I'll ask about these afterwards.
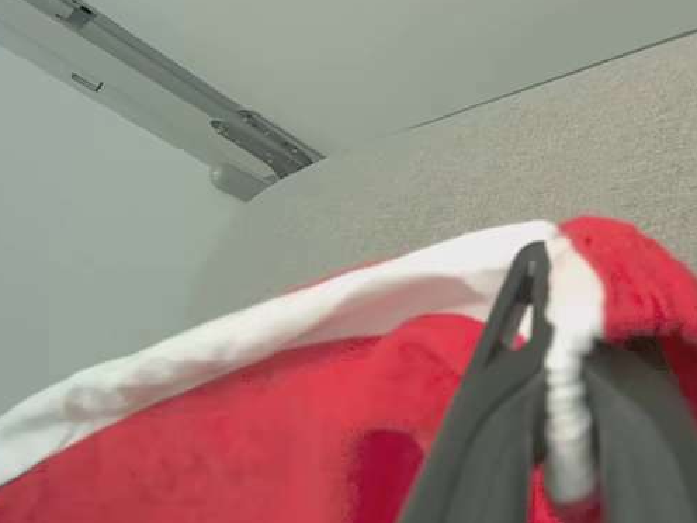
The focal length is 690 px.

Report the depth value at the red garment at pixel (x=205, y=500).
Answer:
220 millimetres
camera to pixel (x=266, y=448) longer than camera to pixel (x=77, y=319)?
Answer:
nope
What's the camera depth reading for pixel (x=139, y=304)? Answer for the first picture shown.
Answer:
1032 millimetres
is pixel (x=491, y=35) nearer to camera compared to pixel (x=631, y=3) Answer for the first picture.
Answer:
nope
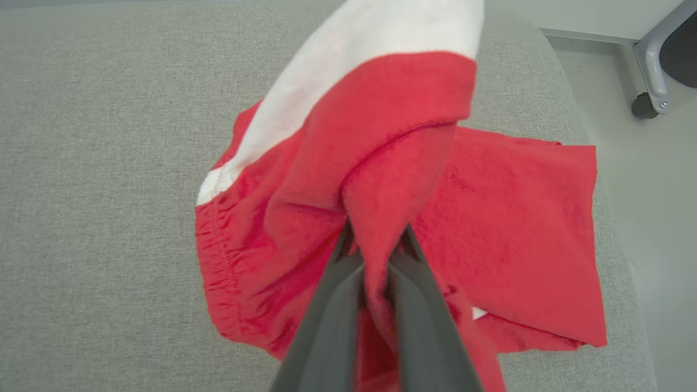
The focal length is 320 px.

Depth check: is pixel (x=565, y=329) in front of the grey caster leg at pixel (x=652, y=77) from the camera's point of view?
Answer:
yep
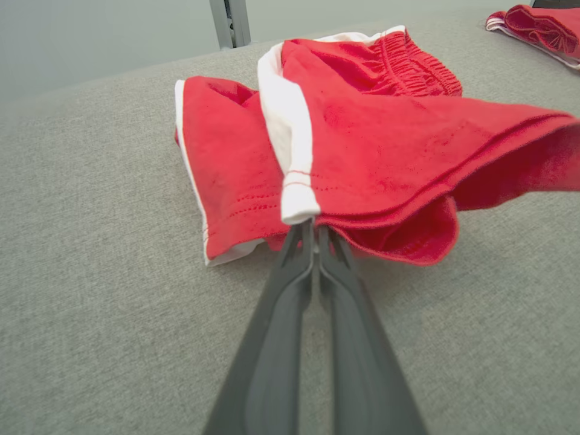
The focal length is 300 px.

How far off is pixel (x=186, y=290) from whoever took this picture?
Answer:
147 millimetres
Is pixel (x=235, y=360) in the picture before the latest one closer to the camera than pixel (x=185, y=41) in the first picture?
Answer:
yep
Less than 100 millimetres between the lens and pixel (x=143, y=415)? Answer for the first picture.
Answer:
nope
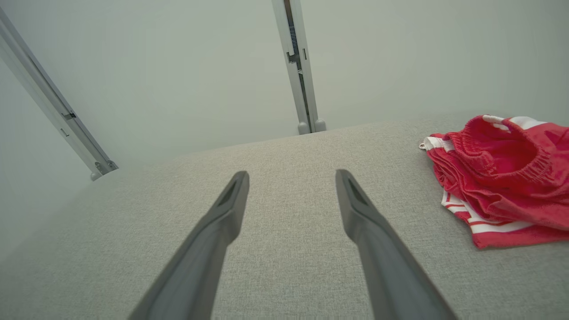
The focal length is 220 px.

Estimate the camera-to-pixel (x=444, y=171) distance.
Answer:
282 millimetres
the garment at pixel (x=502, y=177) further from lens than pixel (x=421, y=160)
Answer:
nope
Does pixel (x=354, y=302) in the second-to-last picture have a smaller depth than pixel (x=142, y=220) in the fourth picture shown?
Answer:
yep
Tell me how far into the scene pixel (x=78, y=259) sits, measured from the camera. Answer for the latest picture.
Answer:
340 millimetres
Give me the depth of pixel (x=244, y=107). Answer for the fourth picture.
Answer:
871 millimetres
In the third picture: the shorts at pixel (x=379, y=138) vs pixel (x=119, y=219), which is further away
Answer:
pixel (x=119, y=219)
